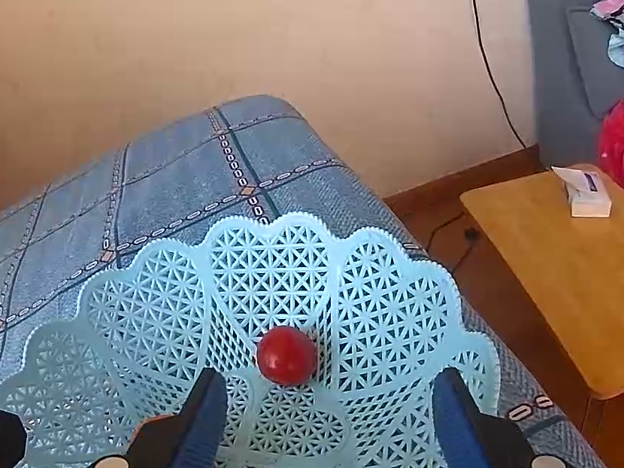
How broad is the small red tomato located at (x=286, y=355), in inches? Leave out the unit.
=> 1.1
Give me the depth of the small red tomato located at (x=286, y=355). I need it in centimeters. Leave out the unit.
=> 20.6
